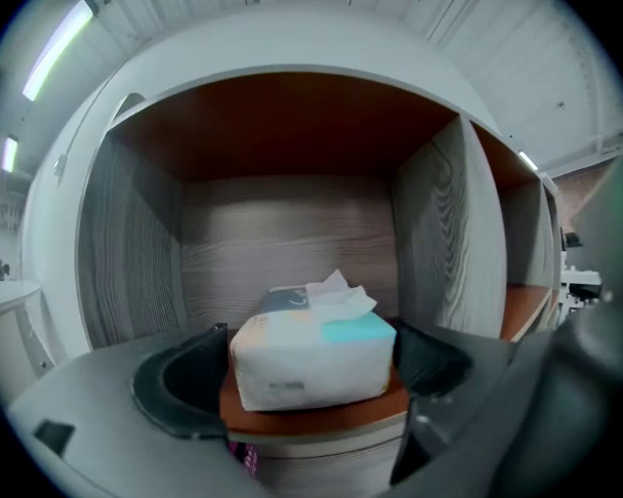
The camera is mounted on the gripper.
1. dist the spot at pixel <413, 116> to the spot at pixel <194, 155>, in centimetres? A rough figure will do.
22 centimeters
2. The spot at pixel <403, 249> or the spot at pixel <413, 116>: which one is farther away from the camera?
The spot at pixel <403, 249>
3. Range to the spot at pixel <402, 166>, in centimetres? A rough figure will do.
17 centimeters
4. What's the distance from my viewpoint to the spot at pixel <194, 155>, in centimetres? A rough figure will do.
13 centimeters
5. How far is the spot at pixel <236, 307> located from the spot at pixel <254, 182>, in centimetres? A rough figure will do.
16 centimeters
6. camera to the spot at pixel <236, 307> distance pls
Use centimetres. A rough figure will do.
18 centimeters
7. What's the depth to the spot at pixel <254, 182>, in centimetres? A rough figure will do.
19 centimeters
8. Give me the range from the camera to the spot at pixel <323, 242>. Use centimetres. A rough figure will do.
19 centimeters
